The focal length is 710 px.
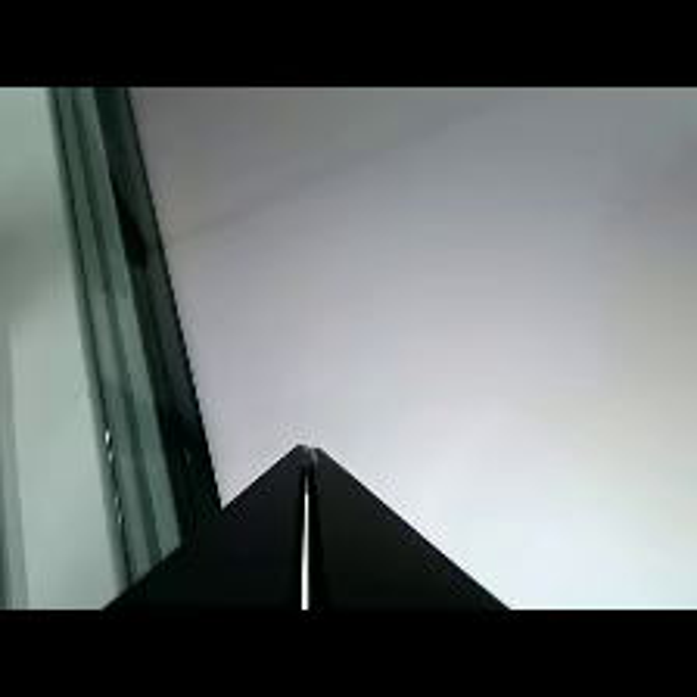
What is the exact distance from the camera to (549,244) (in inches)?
17.81

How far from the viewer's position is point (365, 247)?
1.603 ft

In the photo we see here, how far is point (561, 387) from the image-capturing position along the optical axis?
404 mm

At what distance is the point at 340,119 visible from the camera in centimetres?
55.8

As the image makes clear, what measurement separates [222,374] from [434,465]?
15.6 centimetres

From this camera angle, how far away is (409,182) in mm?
504

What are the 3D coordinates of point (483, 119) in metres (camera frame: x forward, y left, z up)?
(0.519, -0.132, 0.193)

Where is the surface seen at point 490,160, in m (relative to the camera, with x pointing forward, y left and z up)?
(0.501, -0.132, 0.158)

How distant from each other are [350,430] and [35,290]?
10.58 inches

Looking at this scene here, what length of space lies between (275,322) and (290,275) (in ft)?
0.125

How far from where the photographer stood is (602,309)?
0.418 m

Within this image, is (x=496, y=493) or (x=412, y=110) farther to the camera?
(x=412, y=110)

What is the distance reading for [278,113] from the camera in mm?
579

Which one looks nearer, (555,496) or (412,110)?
(555,496)

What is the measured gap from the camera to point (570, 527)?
1.220 ft

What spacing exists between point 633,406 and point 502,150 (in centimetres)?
21.4

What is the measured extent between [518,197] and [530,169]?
25 millimetres

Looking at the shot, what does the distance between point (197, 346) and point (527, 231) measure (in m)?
0.231

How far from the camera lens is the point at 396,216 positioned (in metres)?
0.493

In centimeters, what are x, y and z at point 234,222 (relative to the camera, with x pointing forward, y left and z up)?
(53.5, 5.0, 12.2)
